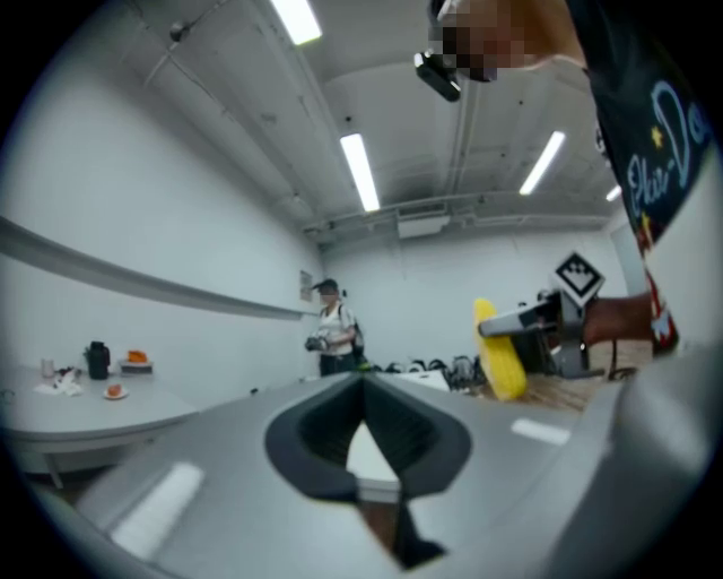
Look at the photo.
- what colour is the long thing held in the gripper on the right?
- it's bright yellow.
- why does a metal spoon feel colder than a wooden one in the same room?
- metal conducts heat away from your hand faster than wood does.
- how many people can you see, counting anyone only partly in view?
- two
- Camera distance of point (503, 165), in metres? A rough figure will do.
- 2.2 m.
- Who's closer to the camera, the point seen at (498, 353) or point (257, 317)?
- The point seen at (498, 353) sits closer.
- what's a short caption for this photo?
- fisheye gripper view of a white room
